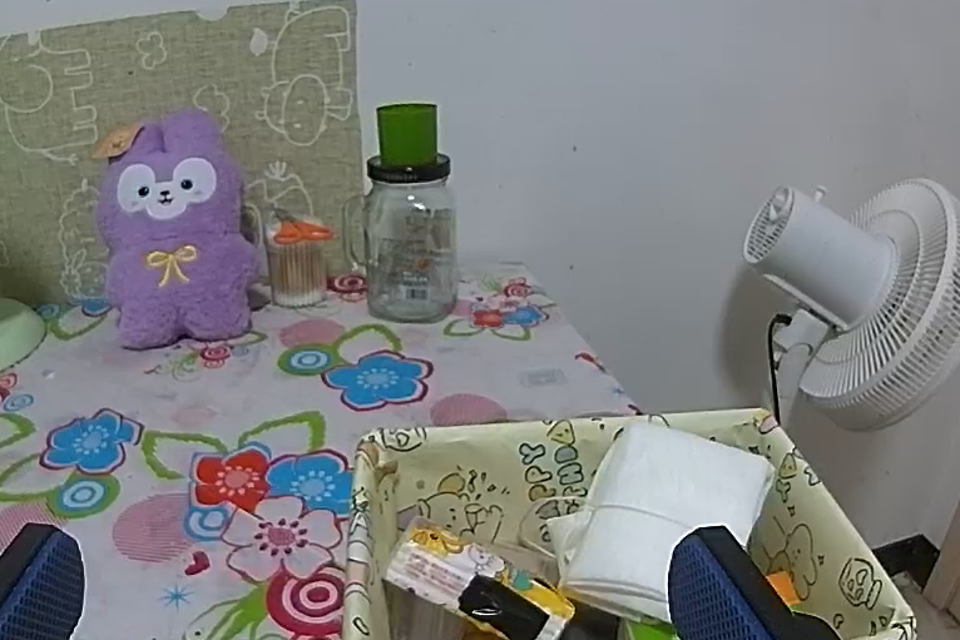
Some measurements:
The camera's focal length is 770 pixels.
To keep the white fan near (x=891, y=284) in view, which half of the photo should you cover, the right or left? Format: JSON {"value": "left"}
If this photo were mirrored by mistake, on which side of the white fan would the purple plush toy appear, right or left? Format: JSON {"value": "right"}
